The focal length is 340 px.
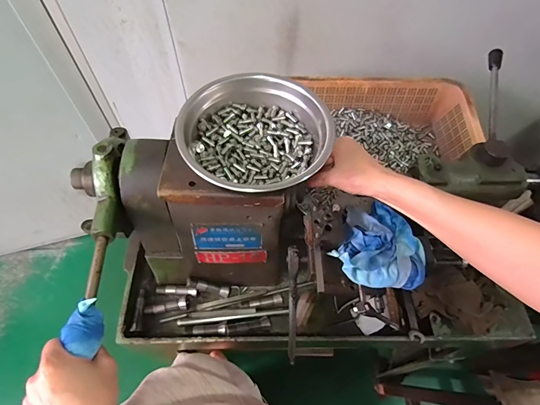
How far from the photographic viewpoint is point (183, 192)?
394mm

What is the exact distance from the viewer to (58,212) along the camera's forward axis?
1.179m

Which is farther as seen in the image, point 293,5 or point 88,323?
point 293,5

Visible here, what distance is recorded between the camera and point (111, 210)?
1.389ft

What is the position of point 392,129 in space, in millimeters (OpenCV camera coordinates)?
(275, -163, 753)

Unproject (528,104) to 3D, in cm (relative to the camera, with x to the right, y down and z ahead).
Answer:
(82.8, -31.4, 107.4)

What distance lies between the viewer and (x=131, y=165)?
1.366ft

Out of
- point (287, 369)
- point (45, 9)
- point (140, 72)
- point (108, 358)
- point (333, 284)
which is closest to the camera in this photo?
point (108, 358)

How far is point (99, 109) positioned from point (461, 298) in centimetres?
94.3

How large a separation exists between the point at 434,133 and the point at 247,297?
56.2 cm

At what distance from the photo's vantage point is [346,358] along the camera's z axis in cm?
115.6

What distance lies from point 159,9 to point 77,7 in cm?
16.1

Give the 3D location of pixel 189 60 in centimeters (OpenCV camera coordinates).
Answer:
(-18.7, -33.2, 78.2)

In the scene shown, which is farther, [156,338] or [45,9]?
[45,9]

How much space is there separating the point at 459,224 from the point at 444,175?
140 millimetres

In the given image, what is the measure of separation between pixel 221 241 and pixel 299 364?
2.744 feet

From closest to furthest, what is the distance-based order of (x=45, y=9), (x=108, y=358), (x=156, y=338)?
(x=108, y=358) < (x=156, y=338) < (x=45, y=9)

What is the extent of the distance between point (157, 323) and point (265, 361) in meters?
0.637

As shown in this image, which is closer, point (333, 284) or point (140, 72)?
point (333, 284)

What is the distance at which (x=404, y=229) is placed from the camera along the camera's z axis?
445 millimetres

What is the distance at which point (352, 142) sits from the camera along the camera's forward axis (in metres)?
0.422

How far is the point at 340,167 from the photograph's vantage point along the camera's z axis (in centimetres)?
41.8

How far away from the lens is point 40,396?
29.7 centimetres
